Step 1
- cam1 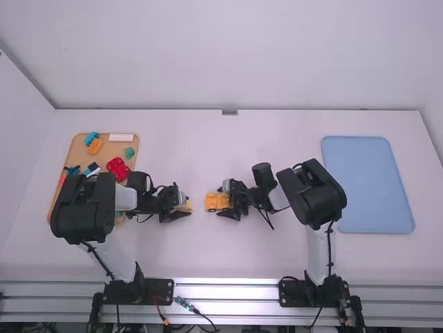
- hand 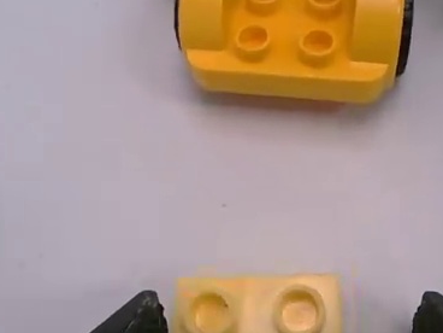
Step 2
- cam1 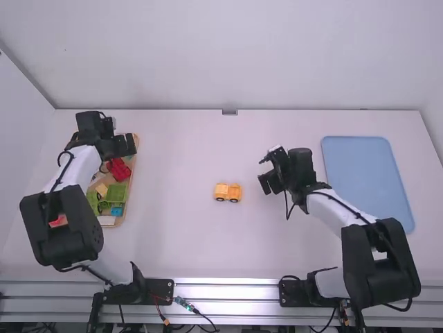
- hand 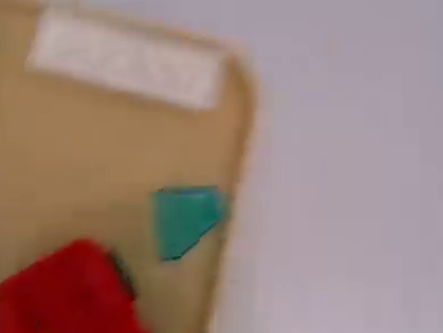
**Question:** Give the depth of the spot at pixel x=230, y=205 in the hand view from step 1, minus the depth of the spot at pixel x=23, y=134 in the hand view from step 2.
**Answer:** -4.3 inches

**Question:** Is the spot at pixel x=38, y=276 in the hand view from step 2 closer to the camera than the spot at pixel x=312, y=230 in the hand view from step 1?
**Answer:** no

